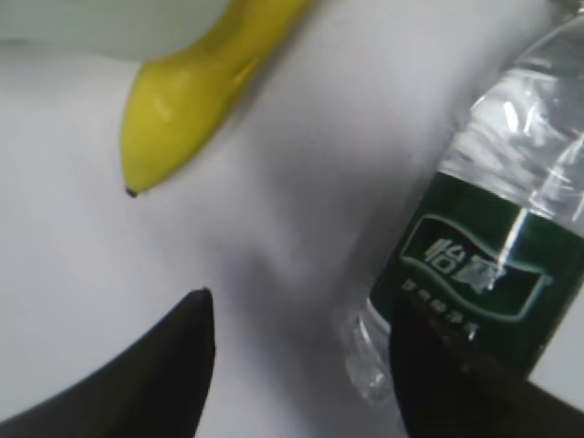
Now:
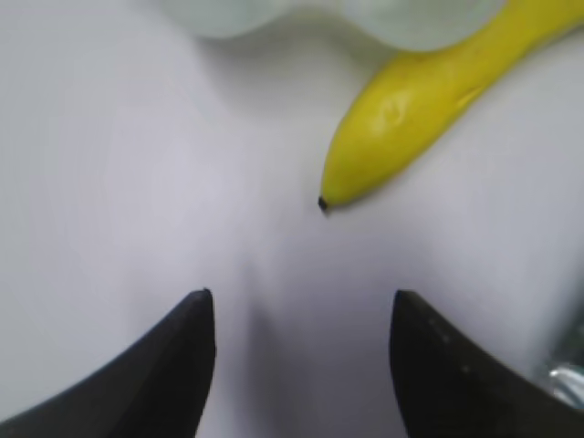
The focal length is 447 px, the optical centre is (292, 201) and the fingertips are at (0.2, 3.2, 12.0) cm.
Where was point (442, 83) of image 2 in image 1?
[205, 71]
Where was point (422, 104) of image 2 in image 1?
[192, 92]
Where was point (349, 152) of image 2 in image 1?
[133, 151]
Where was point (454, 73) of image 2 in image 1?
[217, 57]
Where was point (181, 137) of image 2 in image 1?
out of view
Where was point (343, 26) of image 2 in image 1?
out of view
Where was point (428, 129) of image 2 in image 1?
[211, 111]
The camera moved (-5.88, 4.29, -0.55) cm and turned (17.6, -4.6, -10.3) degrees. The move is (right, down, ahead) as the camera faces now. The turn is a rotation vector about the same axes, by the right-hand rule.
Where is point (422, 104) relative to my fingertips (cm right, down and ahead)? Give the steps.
In image 1: (192, 92)
Lens distortion: small
Without the rotation = (192, 92) rotated by (-17.6, 4.6, 10.3) degrees = (240, 219)
Disparity in x = 240 − 422 = -182 px
Pixels from centre = 240 − 292 = -52 px
Depth = (focal length × move right − pixels from centre × move ahead) / disparity = (447 × (-5.88) − (-52) × (-0.55)) / (-182) = (-2628.36 − 28.6) / (-182) = -2656.96 / (-182) = 14.6 cm
Right of the camera = (x − centre x) × depth / focal length = (422 − 292) × 14.6 / 447 = 4.2 cm
Down from the camera = (y − centre y) × depth / focal length = (104 − 201) × 14.6 / 447 = -3.2 cm
From the fingertips = (right, down, depth) − fingertips = (4.2, -3.2, 14.6) − (0.2, 3.2, 12.0) = (4.0, -6.4, 2.6) cm
Would the fingertips close on that exact spot? no
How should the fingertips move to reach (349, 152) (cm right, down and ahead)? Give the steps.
In image 1: (133, 151)
Lens distortion: small
Without the rotation = (133, 151) rotated by (-17.6, 4.6, 10.3) degrees = (171, 264)
Disparity in x = 171 − 349 = -178 px
Pixels from centre = 171 − 292 = -121 px
Depth = (focal length × move right − pixels from centre × move ahead) / disparity = (447 × (-5.88) − (-121) × (-0.55)) / (-178) = (-2628.36 − 66.55) / (-178) = -2694.91 / (-178) = 15.1 cm
Right of the camera = (x − centre x) × depth / focal length = (349 − 292) × 15.1 / 447 = 1.9 cm
Down from the camera = (y − centre y) × depth / focal length = (152 − 201) × 15.1 / 447 = -1.7 cm
From the fingertips = (right, down, depth) − fingertips = (1.9, -1.7, 15.1) − (0.2, 3.2, 12.0) = (1.7, -4.9, 3.1) cm
Would the fingertips close on that exact spot? no
